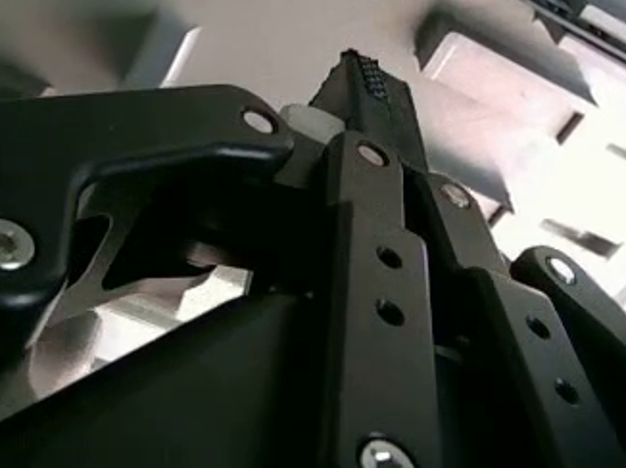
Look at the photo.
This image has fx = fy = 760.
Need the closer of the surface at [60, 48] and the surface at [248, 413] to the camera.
the surface at [248, 413]

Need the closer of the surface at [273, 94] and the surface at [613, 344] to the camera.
the surface at [613, 344]

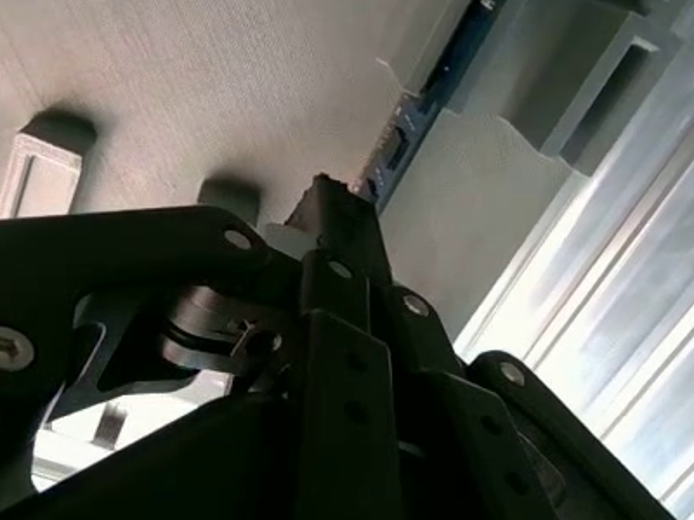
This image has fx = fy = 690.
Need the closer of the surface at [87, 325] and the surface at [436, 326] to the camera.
the surface at [87, 325]

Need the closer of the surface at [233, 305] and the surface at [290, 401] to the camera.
the surface at [290, 401]

